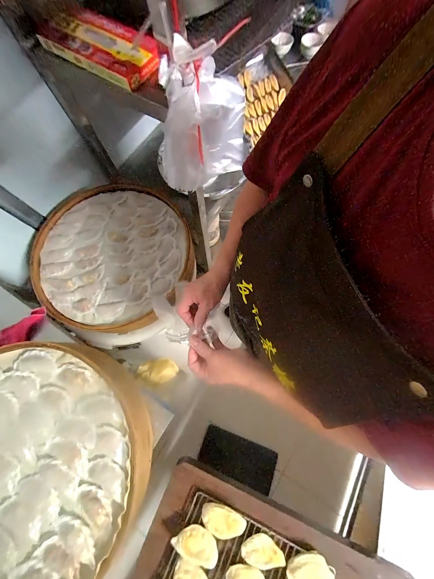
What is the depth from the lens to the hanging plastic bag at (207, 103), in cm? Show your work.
Opposite edges: (181, 36), (183, 193)
Actual span parallel to the image plane ~ 33.2 cm
Apparent span = sqrt((183 - 181)**2 + (193 - 36)**2) = 157 px
Focal length ~ 210 px
Depth = focal length * actual span / apparent span = 210 * 33.2 / 157 = 44.4 cm
